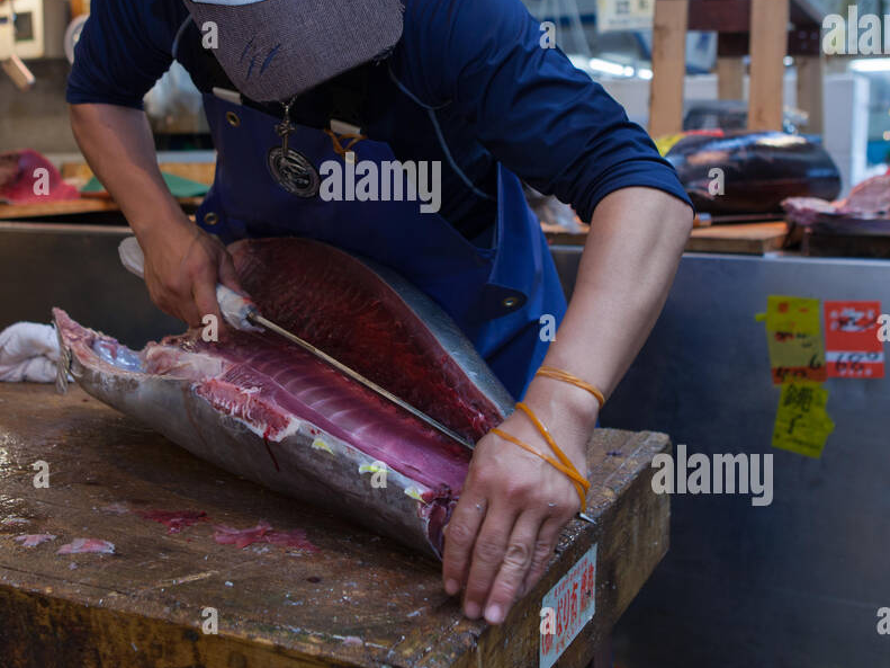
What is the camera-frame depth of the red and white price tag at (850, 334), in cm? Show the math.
Edges: (854, 300), (854, 378)
Physical size parallel to the image plane ≈ 19.0 cm
Size in the image = 378 - 300 = 78 px
Focal length ≈ 990 px
Depth = focal length · physical size / size in the image = 990 · 19.0 / 78 = 241.2 cm
